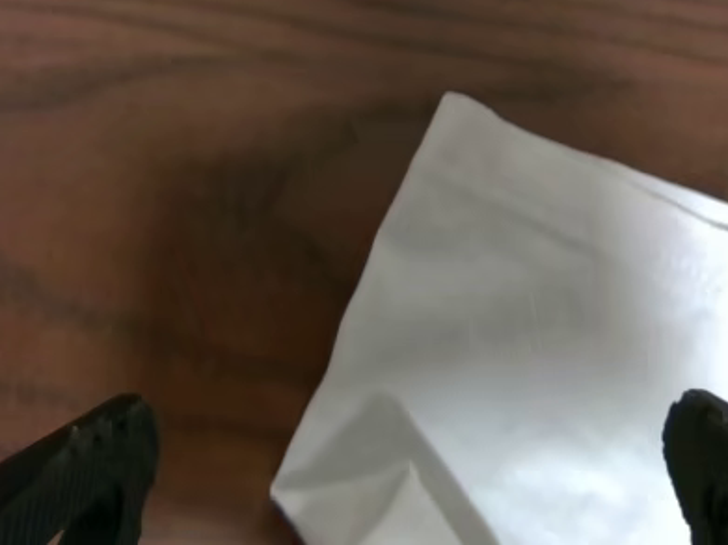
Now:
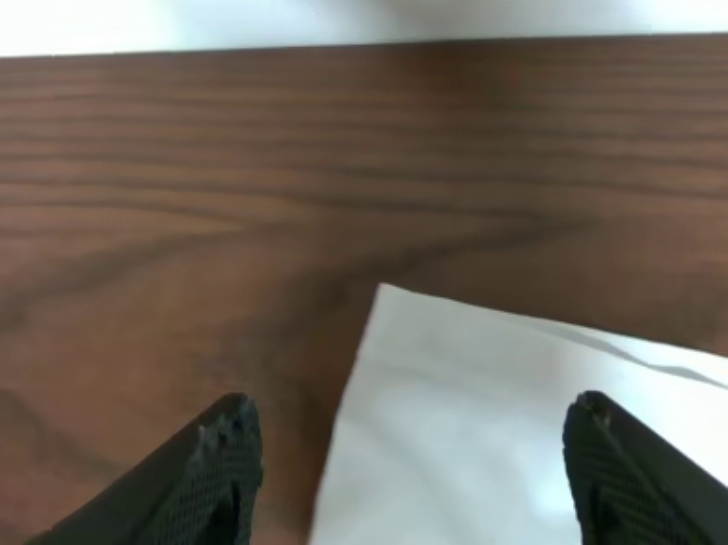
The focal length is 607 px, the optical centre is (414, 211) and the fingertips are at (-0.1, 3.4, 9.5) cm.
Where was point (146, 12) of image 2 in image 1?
out of view
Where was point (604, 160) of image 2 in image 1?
[645, 19]
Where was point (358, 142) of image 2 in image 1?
out of view
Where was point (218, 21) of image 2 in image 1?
out of view
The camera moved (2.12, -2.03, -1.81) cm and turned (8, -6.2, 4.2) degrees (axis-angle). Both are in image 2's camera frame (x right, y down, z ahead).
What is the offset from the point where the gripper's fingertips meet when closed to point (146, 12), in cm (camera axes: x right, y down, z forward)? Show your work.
Match in image 1: out of view, so can't triangulate
Estimated depth: about 19.4 cm
Right of the camera = (x - centre x) * depth / focal length = (146 - 414) * 19.4 / 607 = -8.6 cm
Down from the camera = (y - centre y) * depth / focal length = (12 - 211) * 19.4 / 607 = -6.4 cm
Offset = (right, down, depth) - fingertips = (-8.6, -6.4, 19.4) - (-0.1, 3.4, 9.5) = (-8.5, -9.8, 9.9) cm
Between the fingers? no
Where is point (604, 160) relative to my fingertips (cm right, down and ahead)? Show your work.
Match in image 1: (645, 19)
Lens distortion: small
With the camera's turn undone = (645, 19) rotated by (-8, 6.2, -4.2) degrees = (702, 83)
Disparity in x = 702 - 604 = 98 px
Pixels from centre = 702 - 414 = 288 px
Depth = (focal length * move right - pixels from centre * move ahead) / disparity = (607 * 2.12 - 288 * (-1.81)) / 98 = (1286.84 - (-521.28)) / 98 = 1808.12 / 98 = 18.5 cm
Right of the camera = (x - centre x) * depth / focal length = (604 - 414) * 18.5 / 607 = 5.8 cm
Down from the camera = (y - centre y) * depth / focal length = (160 - 211) * 18.5 / 607 = -1.6 cm
Offset = (right, down, depth) - fingertips = (5.8, -1.6, 18.5) - (-0.1, 3.4, 9.5) = (5.9, -5.0, 9.0) cm
Between the fingers? no
